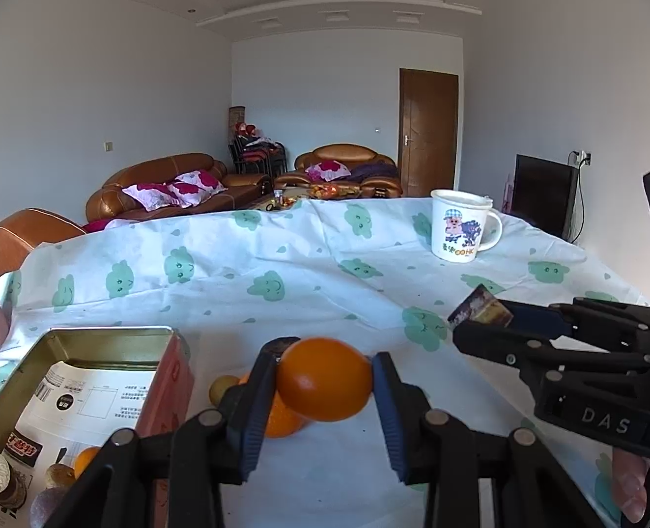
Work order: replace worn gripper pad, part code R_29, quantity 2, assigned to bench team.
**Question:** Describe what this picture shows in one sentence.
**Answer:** A black two-fingered gripper holds a round orange fruit over a table with a patterned white cloth, a mug and an open tin, with leather sofas and a door in the room behind.

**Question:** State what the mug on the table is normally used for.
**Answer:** It is normally used for drinking beverages.

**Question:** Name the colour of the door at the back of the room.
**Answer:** The door is brown.

**Question:** From the camera, how far is pixel 171,428?
**Answer:** The camera is 5.9 inches from pixel 171,428.

**Question:** Which is further into the scene, pixel 73,212 or the open pink tin at 170,381?
**Answer:** It's pixel 73,212.

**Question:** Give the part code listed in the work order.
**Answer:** R_29

